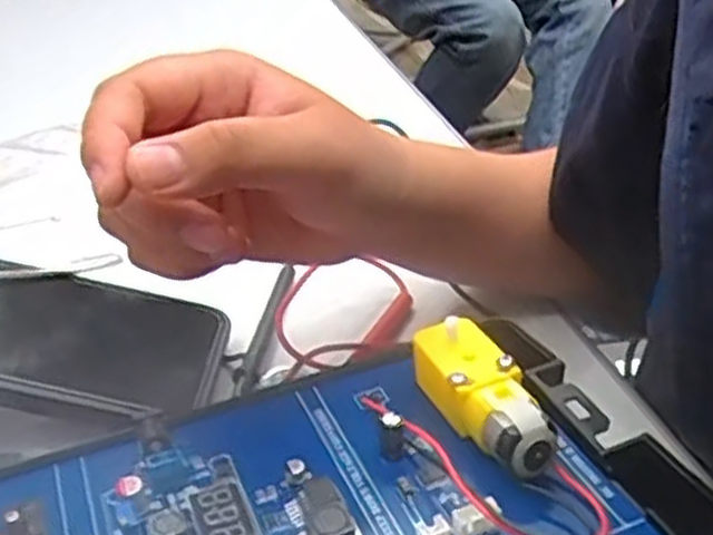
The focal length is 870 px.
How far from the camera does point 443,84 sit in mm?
1603

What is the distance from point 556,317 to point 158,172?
21.4 centimetres

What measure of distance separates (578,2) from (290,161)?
57.19 inches

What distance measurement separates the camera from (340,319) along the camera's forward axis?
1.297 feet

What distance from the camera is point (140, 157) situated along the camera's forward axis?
0.243 metres

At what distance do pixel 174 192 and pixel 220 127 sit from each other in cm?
2.3

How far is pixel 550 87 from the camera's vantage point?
5.213ft

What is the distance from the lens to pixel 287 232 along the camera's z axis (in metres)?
0.308

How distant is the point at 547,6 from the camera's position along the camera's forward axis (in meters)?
1.575

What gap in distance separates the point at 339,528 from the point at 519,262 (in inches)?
6.26

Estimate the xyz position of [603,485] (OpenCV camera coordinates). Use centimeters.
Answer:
(7.3, 6.5, 25.9)

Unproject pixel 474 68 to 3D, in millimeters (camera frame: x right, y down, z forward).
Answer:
(218, -369, 1620)

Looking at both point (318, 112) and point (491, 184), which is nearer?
point (318, 112)

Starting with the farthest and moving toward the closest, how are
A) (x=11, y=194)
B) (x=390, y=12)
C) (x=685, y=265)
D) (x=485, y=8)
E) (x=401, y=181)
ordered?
1. (x=390, y=12)
2. (x=485, y=8)
3. (x=11, y=194)
4. (x=401, y=181)
5. (x=685, y=265)

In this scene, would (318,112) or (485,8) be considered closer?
(318,112)

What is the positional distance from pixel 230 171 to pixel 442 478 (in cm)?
11.2

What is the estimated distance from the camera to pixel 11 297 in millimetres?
360

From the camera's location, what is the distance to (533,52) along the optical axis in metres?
1.593

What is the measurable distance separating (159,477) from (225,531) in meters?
0.037

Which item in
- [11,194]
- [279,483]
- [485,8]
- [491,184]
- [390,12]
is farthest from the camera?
[390,12]

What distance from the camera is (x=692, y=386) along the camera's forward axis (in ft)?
0.802

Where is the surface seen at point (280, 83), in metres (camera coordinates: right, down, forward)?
(-0.025, -0.060, 0.284)
